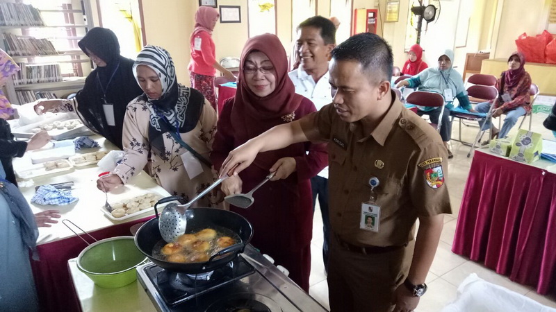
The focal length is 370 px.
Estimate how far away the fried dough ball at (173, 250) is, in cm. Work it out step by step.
Edge pixels: (161, 252), (181, 245)
Real size ≈ 6.0 cm
Size in the image = √((181 − 161)² + (252 − 245)²) = 21 px
Depth = focal length × real size ÷ size in the image = 370 × 6.0 ÷ 21 = 105.7 cm
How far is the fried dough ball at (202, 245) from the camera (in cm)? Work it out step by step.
Edge pixels: (192, 246), (211, 246)
Real size ≈ 5.4 cm
Size in the image = 211 − 192 = 19 px
Depth = focal length × real size ÷ size in the image = 370 × 5.4 ÷ 19 = 105.2 cm
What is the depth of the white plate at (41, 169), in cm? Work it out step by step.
Edge pixels: (16, 174), (73, 166)
Real size ≈ 31.4 cm
Size in the image = √((73 − 16)² + (174 − 166)²) = 58 px
Depth = focal length × real size ÷ size in the image = 370 × 31.4 ÷ 58 = 200.3 cm
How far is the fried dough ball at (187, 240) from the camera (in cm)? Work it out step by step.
Edge pixels: (177, 242), (195, 235)
Real size ≈ 6.0 cm
Size in the image = √((195 − 177)² + (242 − 235)²) = 19 px
Depth = focal length × real size ÷ size in the image = 370 × 6.0 ÷ 19 = 116.8 cm
